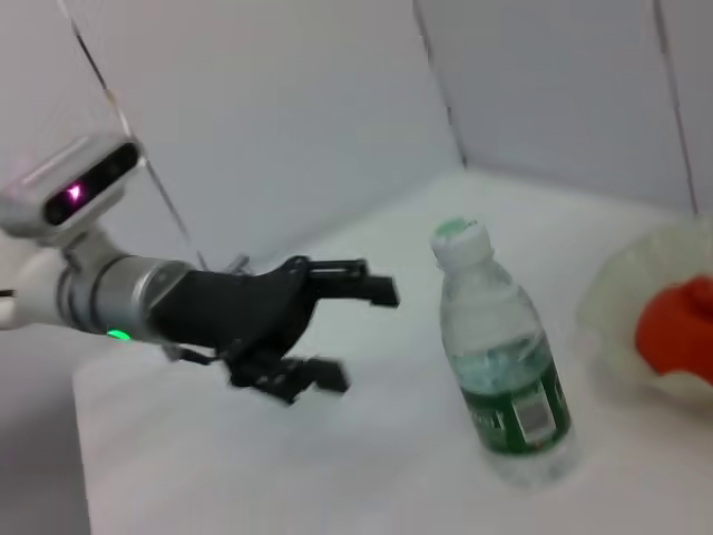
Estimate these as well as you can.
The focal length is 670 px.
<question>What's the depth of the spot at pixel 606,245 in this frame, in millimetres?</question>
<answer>636 mm.</answer>
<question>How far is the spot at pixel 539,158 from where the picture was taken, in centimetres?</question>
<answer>81.4 cm.</answer>
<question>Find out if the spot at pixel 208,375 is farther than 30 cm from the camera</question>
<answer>Yes.</answer>
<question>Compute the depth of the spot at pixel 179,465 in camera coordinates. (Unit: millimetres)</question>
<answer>565 mm.</answer>
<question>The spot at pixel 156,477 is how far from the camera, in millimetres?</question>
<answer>562 mm.</answer>
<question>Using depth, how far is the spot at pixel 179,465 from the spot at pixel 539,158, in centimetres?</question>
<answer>53.1 cm.</answer>
